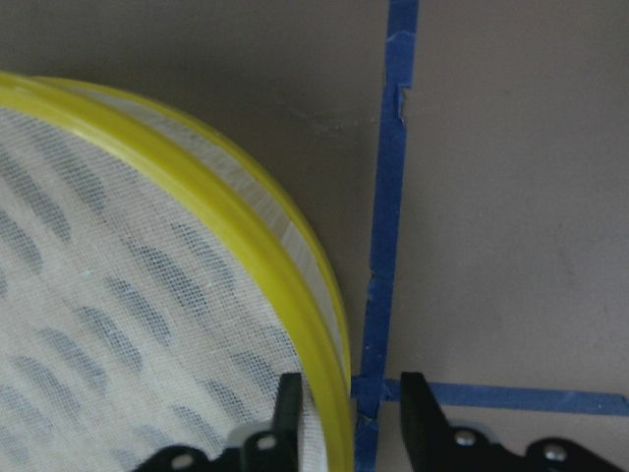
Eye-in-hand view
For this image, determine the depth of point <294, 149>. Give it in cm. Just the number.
16.5
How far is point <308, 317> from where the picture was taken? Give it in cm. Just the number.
11.6
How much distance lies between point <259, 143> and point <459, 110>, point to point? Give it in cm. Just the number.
7.1
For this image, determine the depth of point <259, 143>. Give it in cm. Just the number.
16.5
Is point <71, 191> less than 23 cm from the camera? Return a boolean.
True
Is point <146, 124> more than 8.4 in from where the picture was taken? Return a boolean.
False
